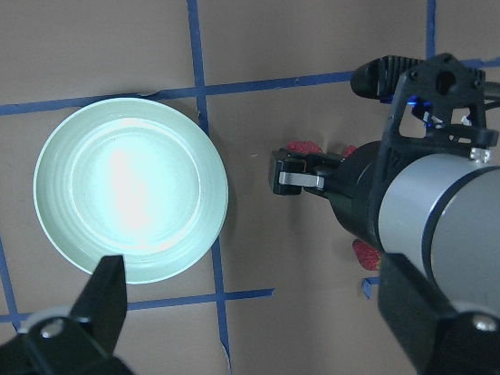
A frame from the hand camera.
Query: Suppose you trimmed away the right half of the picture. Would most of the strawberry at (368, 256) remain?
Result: no
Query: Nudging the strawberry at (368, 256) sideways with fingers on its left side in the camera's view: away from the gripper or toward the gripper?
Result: away from the gripper
